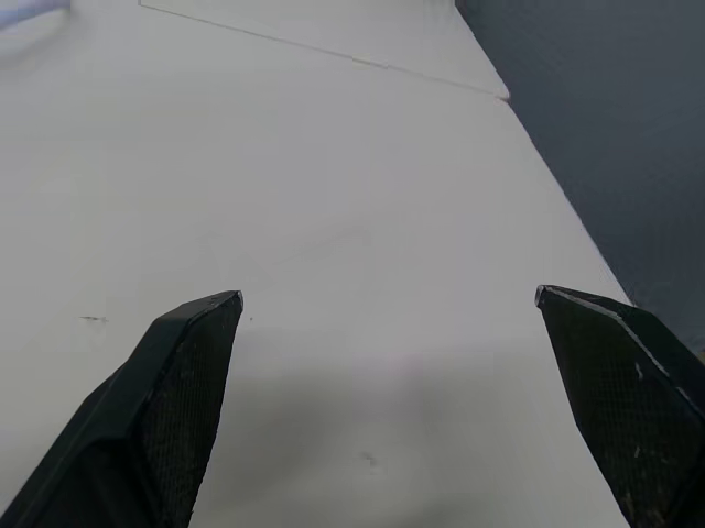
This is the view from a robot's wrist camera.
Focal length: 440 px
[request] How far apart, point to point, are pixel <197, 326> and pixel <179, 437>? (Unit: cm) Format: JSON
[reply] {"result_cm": 1.8}
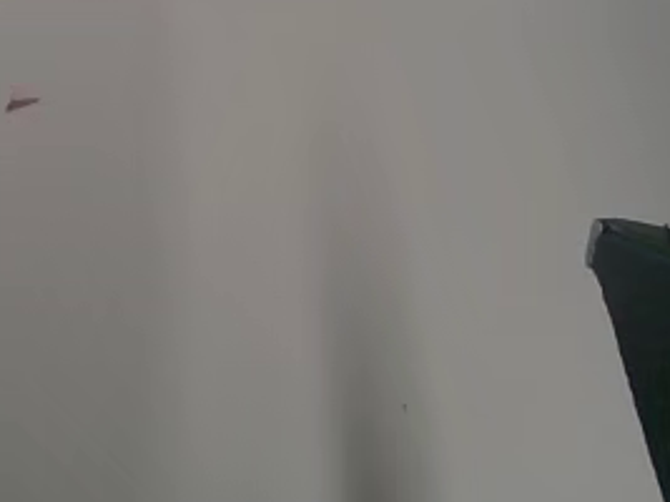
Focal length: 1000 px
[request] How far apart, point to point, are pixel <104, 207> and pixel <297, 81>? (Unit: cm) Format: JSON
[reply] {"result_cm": 4.9}
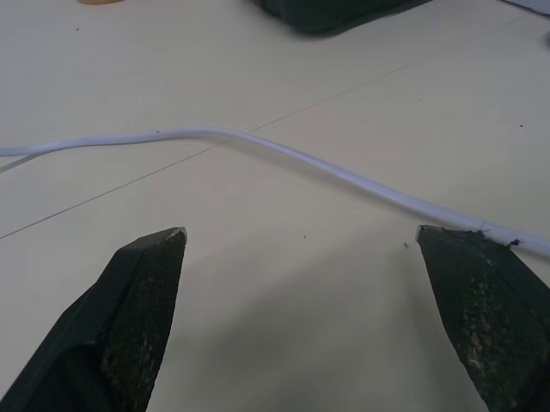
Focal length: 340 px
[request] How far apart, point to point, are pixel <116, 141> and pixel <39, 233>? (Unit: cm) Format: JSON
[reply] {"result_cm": 6.4}
